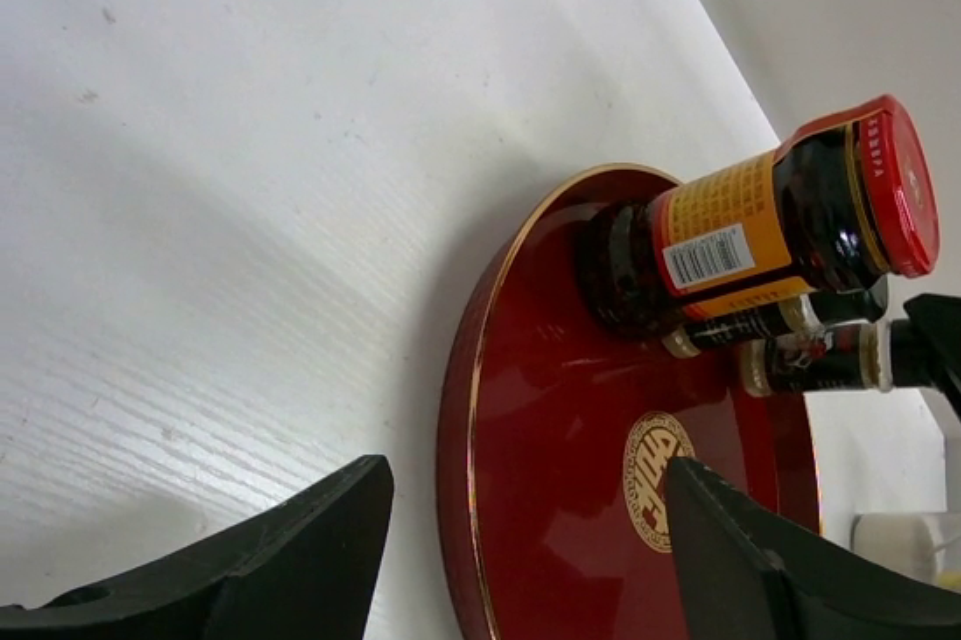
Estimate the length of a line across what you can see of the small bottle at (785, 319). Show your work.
Physical size: about 10.5 cm
Opposite edges: (666, 346), (888, 297)
Apparent size = sqrt((888 - 666)^2 + (346 - 297)^2) = 227 px
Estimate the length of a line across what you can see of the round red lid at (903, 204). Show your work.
Physical size: about 6.2 cm
Opposite edges: (876, 101), (923, 275)
Apparent size = sqrt((923 - 876)^2 + (275 - 101)^2) = 180 px
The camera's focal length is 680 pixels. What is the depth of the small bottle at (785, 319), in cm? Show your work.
Distance = focal length * physical size / apparent size = 680 * 10.5 / 227 = 31.5 cm
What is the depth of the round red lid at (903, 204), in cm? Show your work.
Distance = focal length * physical size / apparent size = 680 * 6.2 / 180 = 23.4 cm
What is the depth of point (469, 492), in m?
0.211
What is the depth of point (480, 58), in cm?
28.5
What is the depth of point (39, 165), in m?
0.159
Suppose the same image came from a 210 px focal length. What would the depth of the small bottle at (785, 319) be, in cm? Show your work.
Distance = focal length * physical size / apparent size = 210 * 10.5 / 227 = 9.7 cm
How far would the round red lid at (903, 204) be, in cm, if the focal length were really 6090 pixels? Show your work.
Distance = focal length * physical size / apparent size = 6090 * 6.2 / 180 = 209.8 cm
